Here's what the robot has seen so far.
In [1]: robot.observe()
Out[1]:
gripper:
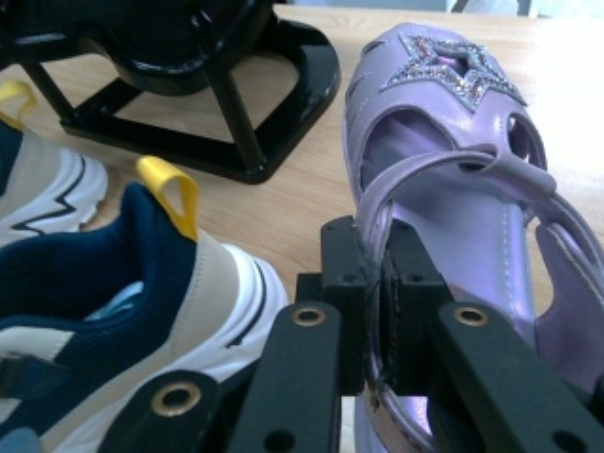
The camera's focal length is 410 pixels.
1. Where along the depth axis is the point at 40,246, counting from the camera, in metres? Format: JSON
{"estimate_m": 0.196}
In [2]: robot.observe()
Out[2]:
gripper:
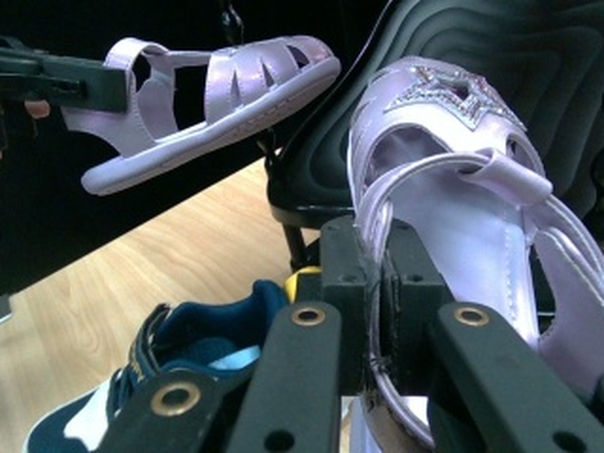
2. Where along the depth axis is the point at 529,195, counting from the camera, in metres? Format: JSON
{"estimate_m": 0.103}
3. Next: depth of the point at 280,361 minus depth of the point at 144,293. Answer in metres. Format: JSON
{"estimate_m": -0.388}
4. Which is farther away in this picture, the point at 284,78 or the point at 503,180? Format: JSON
{"estimate": "point at 284,78"}
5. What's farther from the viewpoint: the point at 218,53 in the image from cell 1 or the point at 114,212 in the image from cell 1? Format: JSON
{"estimate": "point at 114,212 in the image from cell 1"}
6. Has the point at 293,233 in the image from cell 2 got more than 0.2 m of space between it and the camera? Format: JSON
{"estimate": true}
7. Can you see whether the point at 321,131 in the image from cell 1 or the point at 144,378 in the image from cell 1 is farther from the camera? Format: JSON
{"estimate": "point at 321,131 in the image from cell 1"}
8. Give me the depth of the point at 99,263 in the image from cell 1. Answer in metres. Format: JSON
{"estimate_m": 0.212}
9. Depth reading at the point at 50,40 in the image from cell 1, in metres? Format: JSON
{"estimate_m": 0.331}
